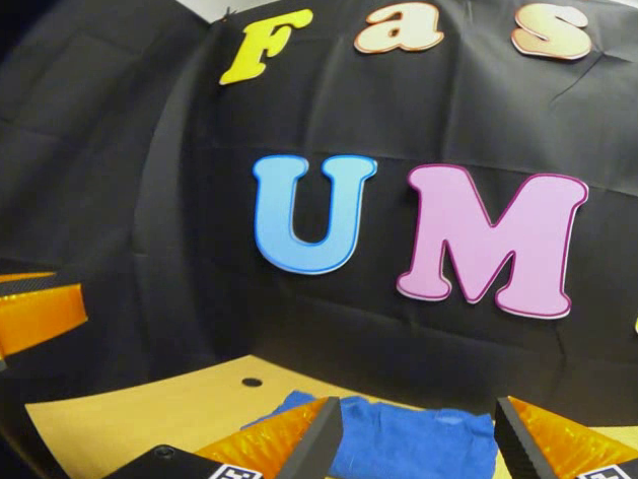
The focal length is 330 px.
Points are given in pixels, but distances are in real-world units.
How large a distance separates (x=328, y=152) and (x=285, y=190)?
0.145m

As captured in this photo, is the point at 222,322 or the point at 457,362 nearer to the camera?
the point at 457,362

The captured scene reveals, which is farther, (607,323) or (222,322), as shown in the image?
(222,322)

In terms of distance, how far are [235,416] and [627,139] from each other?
1.056 metres

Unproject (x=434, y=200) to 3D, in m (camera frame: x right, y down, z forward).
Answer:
(0.228, -0.091, 0.613)

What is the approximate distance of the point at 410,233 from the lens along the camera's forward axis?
2.123 ft

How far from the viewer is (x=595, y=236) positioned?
433 mm

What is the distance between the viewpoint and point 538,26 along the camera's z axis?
0.498 meters

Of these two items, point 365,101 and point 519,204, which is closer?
point 519,204

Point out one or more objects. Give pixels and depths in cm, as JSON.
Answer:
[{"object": "tabletop", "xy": [166, 421], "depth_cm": 50.4}, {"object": "garment", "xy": [410, 452], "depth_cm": 46.4}]

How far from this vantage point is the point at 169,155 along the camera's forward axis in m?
0.931

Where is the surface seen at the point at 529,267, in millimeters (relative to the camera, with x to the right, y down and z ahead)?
(387, 57, 504)

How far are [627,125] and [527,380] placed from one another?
2.191 feet

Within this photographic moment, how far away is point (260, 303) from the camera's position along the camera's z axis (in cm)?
87.5

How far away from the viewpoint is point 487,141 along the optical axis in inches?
22.01

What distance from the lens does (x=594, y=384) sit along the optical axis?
0.417 metres

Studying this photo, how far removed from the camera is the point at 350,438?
51.9 cm

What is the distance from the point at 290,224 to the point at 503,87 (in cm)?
60.8
